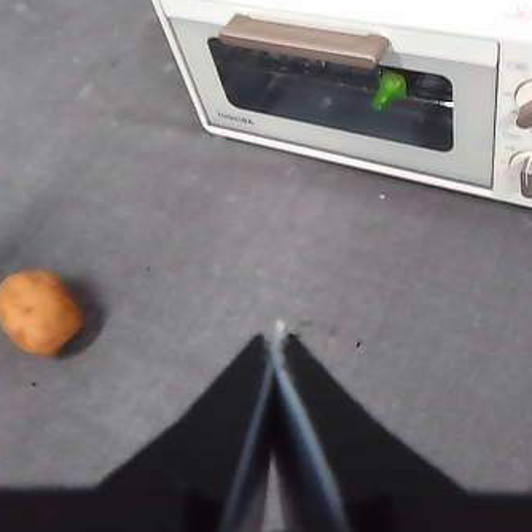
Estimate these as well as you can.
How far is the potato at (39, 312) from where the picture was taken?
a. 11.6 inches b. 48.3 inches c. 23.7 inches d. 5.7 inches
c
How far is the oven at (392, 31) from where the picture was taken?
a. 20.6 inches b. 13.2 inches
a
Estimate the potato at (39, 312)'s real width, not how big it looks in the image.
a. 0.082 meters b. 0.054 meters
a
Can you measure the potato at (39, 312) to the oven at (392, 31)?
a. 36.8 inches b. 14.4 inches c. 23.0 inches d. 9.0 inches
b
